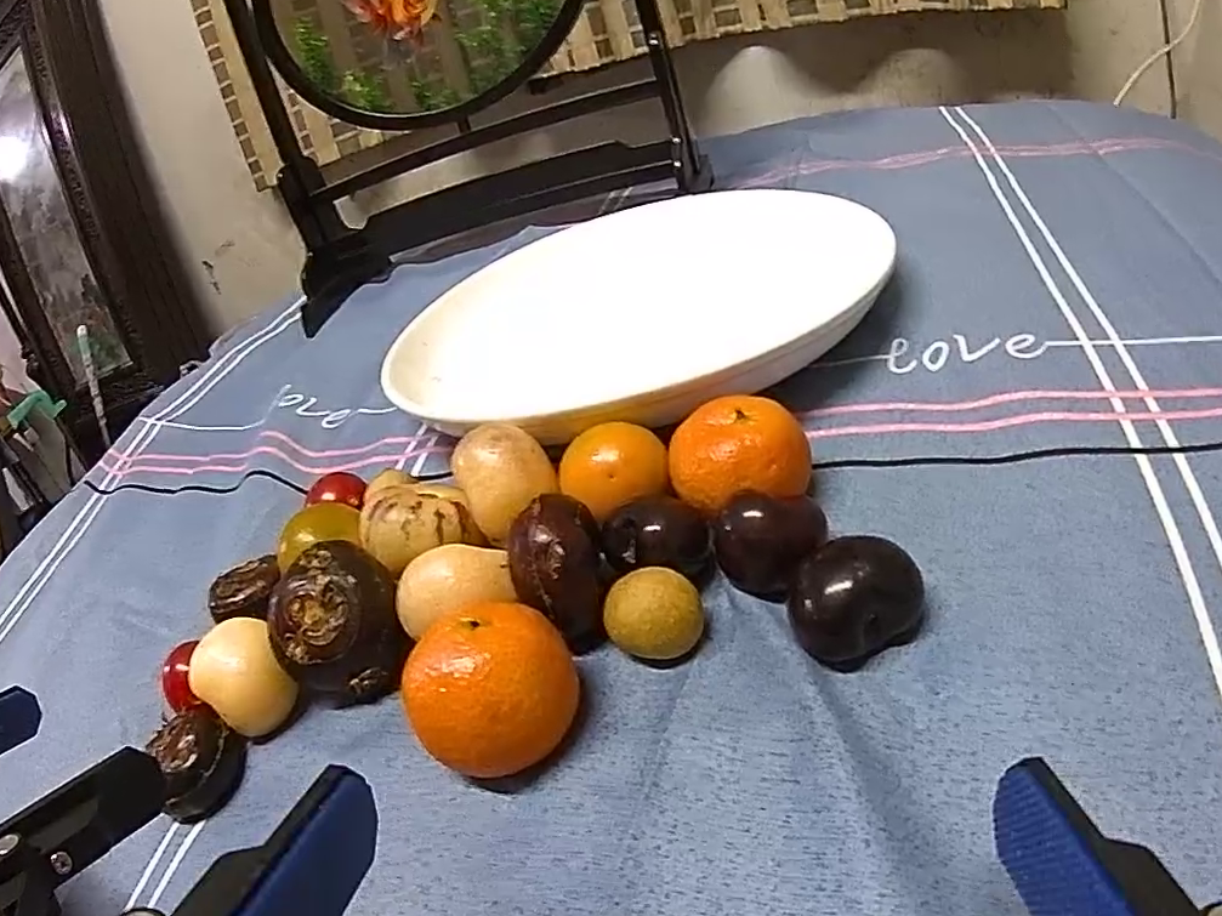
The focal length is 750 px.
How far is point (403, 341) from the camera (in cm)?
36.4
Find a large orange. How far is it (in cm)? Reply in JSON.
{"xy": [489, 688], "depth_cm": 16.9}
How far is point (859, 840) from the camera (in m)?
0.145
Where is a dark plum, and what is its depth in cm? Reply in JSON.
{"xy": [854, 596], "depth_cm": 17.8}
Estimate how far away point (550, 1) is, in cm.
44.2
